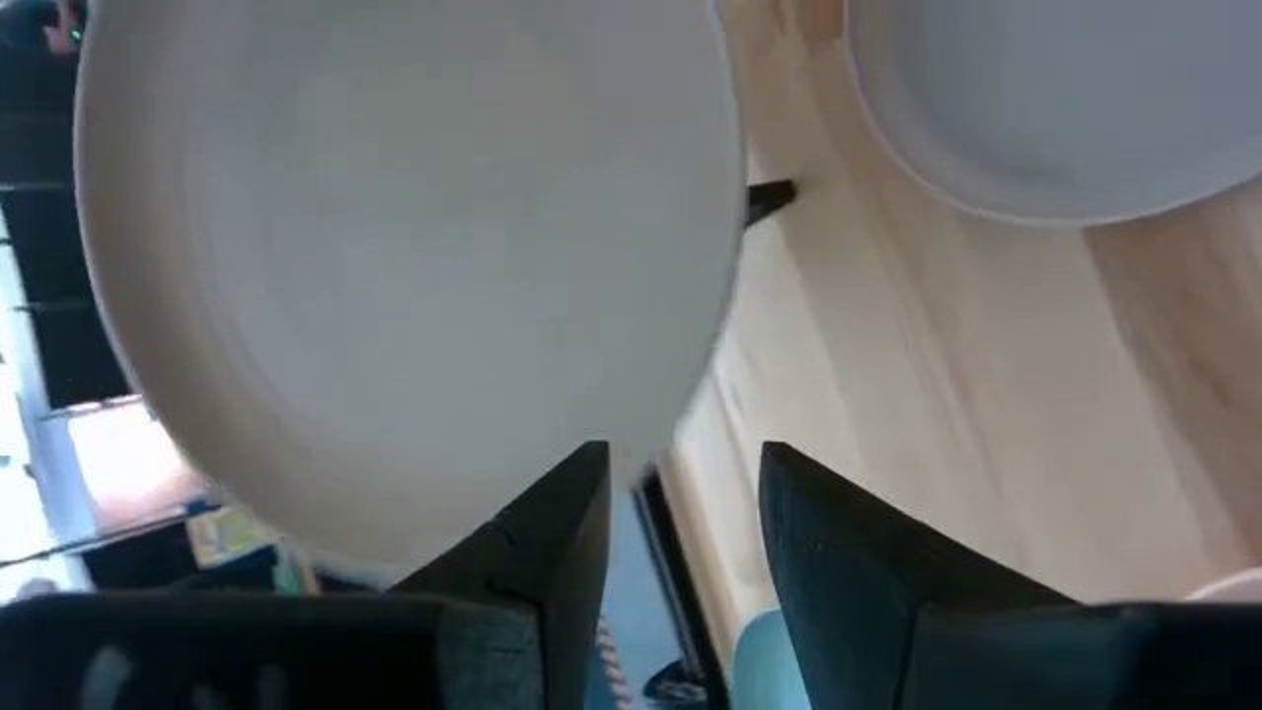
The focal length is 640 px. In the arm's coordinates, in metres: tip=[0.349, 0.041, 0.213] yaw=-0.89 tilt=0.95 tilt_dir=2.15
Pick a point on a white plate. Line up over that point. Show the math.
White plate: at (415, 188)
Where the gripper would land: (1149, 316)
Offset right in the picture ≈ -0.124 m
Offset up in the picture ≈ 0.047 m
Picture right, in the arm's axes = (cos(yaw), sin(yaw)) = (cos(-0.89), sin(-0.89)) = (0.629, -0.777)
Picture up, in the arm's axes = (-sin(yaw), cos(yaw)) = (0.777, 0.629)
Move = offset right * picture right + offset up * picture up = -0.124 * (0.629, -0.777) + 0.047 * (0.777, 0.629) = (-0.041, 0.126) m
Target = tip + move = (0.349, 0.041) + (-0.041, 0.126) = (0.308, 0.167) m
Distance to move = sqrt((-0.041)^2 + 0.126^2) = 0.133 m
Lined up already (within 0.02 m)? 0.133 >= 0.02, so no
